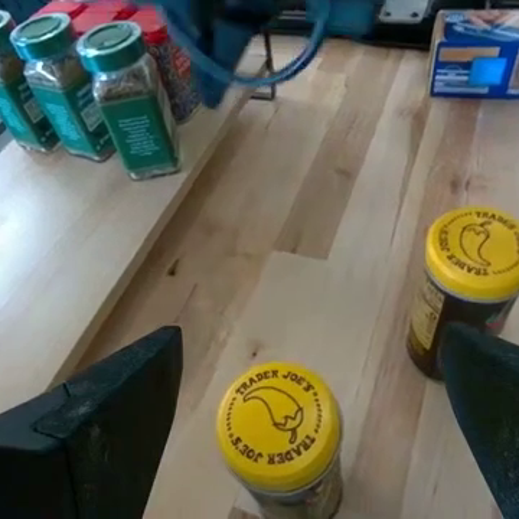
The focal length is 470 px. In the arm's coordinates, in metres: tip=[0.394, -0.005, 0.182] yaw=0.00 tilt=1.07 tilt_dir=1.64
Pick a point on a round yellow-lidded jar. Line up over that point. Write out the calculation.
Round yellow-lidded jar: pixel (278, 431)
Where the gripper would land: (319, 458)
Offset right in the image ≈ -0.014 m
Offset up in the image ≈ 0.009 m
Image right, in the arm's axes = (cos(yaw), sin(yaw)) = (cos(0.00), sin(0.00)) = (1.000, 0.000)
Image up, in the arm's axes = (-sin(yaw), cos(yaw)) = (0.000, 1.000)
Move = offset right × image right + offset up × image up = -0.014 × (1.000, 0.000) + 0.009 × (0.000, 1.000) = (-0.014, 0.009) m
New position = tip + move = (0.394, -0.005) + (-0.014, 0.009) = (0.380, 0.004) m
Length of the move = √((-0.014)² + 0.009²) = 0.017 m
Lined up before moving (within 0.02 m)? 0.017 < 0.02, so yes
